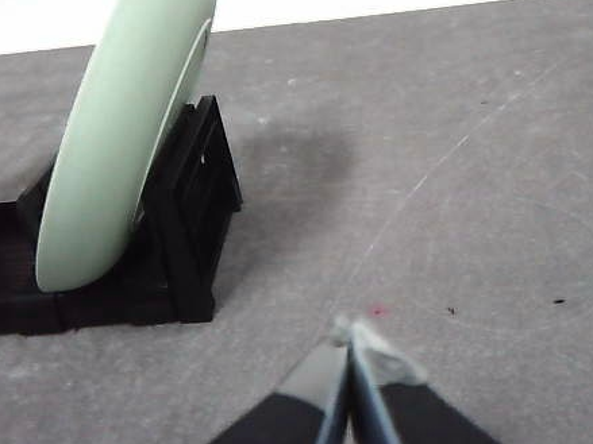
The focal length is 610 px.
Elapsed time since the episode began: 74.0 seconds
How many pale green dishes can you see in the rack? Just one
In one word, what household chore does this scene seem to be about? Dishes
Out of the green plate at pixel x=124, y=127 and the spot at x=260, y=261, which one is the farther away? spot at x=260, y=261
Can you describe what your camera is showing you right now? A pale green dish stands on its edge in a black rack on the left side of a grey, scratched surface. The blurry tips of a gripper show at the bottom, and there is a small red mark on the surface near them. A bright white area runs along the top edge.
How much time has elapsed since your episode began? 74.0 seconds
